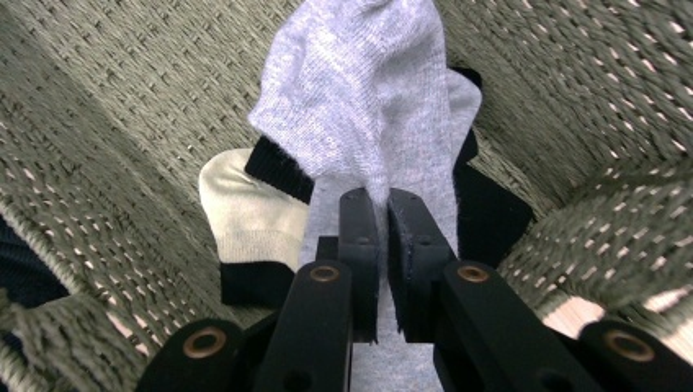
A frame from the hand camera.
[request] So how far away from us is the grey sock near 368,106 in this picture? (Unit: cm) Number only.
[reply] 10.7
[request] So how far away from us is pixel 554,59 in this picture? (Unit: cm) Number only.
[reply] 18.8
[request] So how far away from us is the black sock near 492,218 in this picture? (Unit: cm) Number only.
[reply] 20.5
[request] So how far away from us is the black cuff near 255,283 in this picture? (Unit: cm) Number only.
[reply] 21.1
